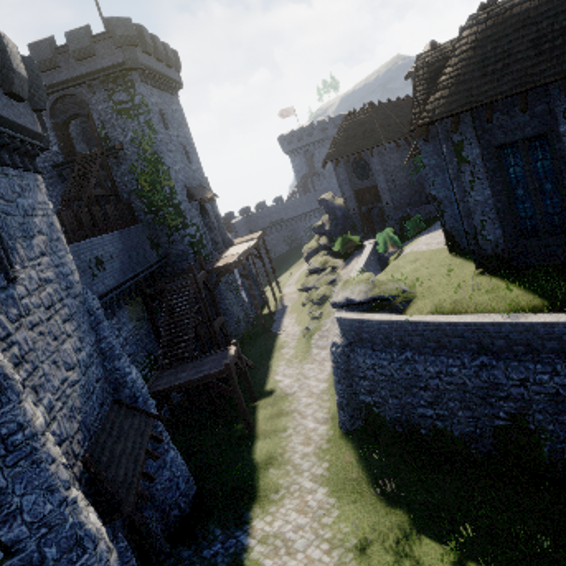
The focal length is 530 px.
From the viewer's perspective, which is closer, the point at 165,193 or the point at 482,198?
the point at 482,198

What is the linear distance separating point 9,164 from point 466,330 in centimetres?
1396

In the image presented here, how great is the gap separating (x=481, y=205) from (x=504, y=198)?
2.95ft

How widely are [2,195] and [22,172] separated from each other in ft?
8.77

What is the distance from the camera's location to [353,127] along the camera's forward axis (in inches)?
1644

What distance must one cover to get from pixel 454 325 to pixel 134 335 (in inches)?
740

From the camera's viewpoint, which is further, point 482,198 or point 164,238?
point 164,238

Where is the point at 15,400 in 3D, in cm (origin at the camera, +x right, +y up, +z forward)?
(-517, -222, 1124)

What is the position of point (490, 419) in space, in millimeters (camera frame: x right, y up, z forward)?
(6071, -3902, 15119)

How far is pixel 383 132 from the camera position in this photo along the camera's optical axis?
39.2 m

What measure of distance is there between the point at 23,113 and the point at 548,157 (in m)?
17.0

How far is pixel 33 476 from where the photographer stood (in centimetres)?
1111

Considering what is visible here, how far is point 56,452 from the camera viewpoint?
12.0 m

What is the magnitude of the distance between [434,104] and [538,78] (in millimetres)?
3966

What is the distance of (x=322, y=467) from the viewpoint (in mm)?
19706

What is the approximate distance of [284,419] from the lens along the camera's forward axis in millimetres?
24327

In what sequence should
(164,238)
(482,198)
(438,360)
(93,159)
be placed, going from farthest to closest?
(164,238) > (93,159) > (482,198) > (438,360)

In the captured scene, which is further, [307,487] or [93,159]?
[93,159]

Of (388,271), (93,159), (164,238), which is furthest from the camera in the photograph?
(164,238)

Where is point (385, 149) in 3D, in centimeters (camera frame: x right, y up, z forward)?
(779, 1020, 3842)

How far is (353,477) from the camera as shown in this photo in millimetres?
18171

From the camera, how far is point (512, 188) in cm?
1742

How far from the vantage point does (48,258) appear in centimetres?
1698
